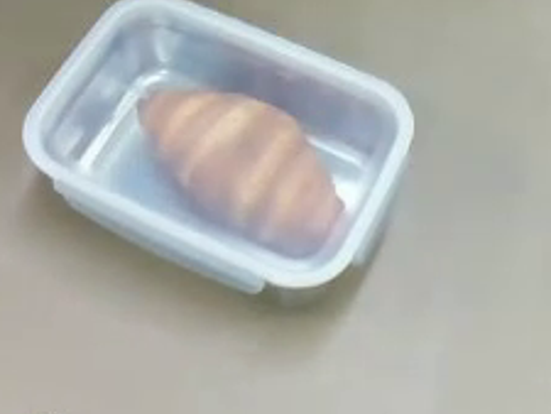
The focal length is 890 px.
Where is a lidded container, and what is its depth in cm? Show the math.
Pixel: (219, 138)
Edge pixels: (54, 75), (383, 216)
Span in pixels = √((383 − 54)² + (216 − 75)²) = 358 px
Physical span ≈ 19.8 cm
Depth = focal length × physical span / span in pixels = 890 × 19.8 / 358 = 49.2 cm
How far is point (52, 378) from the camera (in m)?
0.45
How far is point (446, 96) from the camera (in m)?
0.55
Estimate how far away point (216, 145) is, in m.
0.48
